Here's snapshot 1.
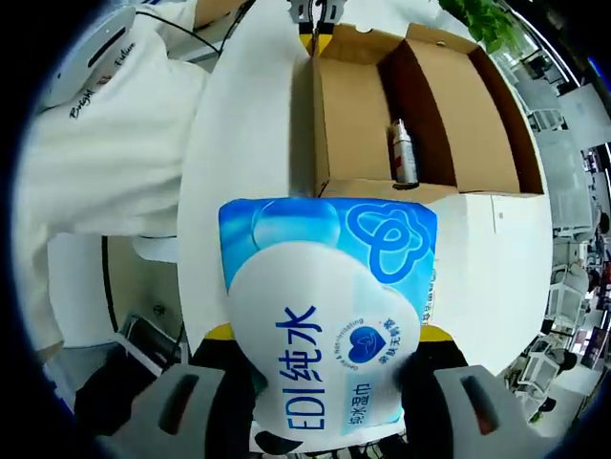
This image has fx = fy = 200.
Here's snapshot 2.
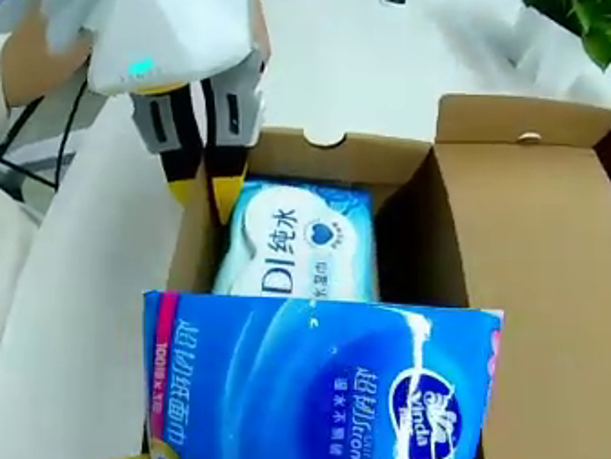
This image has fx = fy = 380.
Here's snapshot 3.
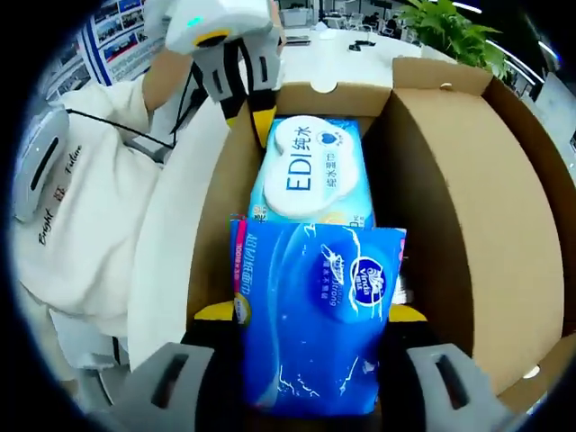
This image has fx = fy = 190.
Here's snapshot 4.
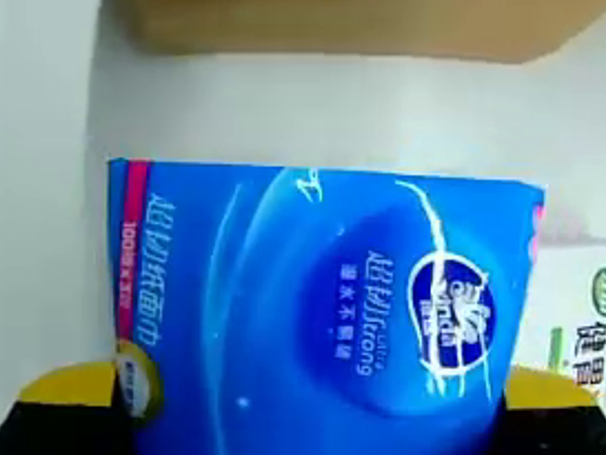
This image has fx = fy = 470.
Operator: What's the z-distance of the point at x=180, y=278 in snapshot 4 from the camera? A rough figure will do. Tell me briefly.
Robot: 0.08 metres or so.
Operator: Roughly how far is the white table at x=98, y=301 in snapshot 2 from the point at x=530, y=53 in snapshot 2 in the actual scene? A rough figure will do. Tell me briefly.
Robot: Roughly 0.70 metres.
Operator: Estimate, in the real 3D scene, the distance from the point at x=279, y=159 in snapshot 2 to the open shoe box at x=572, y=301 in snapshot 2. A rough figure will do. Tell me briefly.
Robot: About 0.21 metres apart.
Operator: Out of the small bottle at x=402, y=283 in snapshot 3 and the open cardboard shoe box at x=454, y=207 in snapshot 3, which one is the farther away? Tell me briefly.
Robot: Probably the small bottle.
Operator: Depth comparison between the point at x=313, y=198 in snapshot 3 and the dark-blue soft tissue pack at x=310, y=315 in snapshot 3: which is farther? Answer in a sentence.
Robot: The point at x=313, y=198 in snapshot 3 is the farther one.
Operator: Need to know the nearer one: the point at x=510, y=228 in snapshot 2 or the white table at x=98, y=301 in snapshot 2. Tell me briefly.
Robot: Closer: the point at x=510, y=228 in snapshot 2
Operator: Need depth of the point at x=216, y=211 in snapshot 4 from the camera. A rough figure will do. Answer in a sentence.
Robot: It's roughly 0.08 metres from the lens.
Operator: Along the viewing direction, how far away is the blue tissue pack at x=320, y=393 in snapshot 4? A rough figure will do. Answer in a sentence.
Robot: It's 0.08 metres away.
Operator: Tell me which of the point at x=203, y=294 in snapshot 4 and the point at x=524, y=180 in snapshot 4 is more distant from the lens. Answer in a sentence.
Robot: I think the point at x=524, y=180 in snapshot 4.
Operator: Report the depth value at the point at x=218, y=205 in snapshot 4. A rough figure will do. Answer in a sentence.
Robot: Its depth is about 0.08 metres.
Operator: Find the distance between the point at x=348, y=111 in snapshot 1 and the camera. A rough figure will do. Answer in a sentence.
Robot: I'd estimate 0.26 metres.
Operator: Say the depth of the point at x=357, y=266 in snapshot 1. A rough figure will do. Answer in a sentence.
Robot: The depth is 0.07 metres.
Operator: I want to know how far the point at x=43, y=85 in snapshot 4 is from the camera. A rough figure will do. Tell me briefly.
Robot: 0.17 metres.
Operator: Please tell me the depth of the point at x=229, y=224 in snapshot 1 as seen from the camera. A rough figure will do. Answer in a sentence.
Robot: The depth is 0.07 metres.
